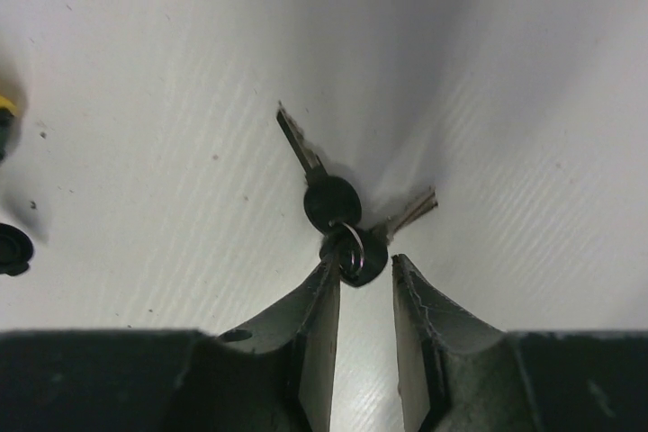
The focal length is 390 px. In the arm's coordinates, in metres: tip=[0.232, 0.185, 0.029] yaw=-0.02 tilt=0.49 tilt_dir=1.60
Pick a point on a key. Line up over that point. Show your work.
Key: at (330, 198)
Where the gripper would land: (366, 243)
Gap right in the picture ≈ -0.014 m
Gap up in the picture ≈ 0.020 m
Picture right, in the arm's axes = (cos(yaw), sin(yaw)) = (cos(-0.02), sin(-0.02)) = (1.000, -0.020)
Picture up, in the arm's axes = (-sin(yaw), cos(yaw)) = (0.020, 1.000)
Move = gap right * picture right + gap up * picture up = -0.014 * (1.000, -0.020) + 0.020 * (0.020, 1.000) = (-0.014, 0.020) m
Goal = tip + move = (0.232, 0.185) + (-0.014, 0.020) = (0.218, 0.205) m
Length of the move = sqrt((-0.014)^2 + 0.020^2) = 0.024 m
Lined up already (within 0.02 m)? 0.024 >= 0.02, so no
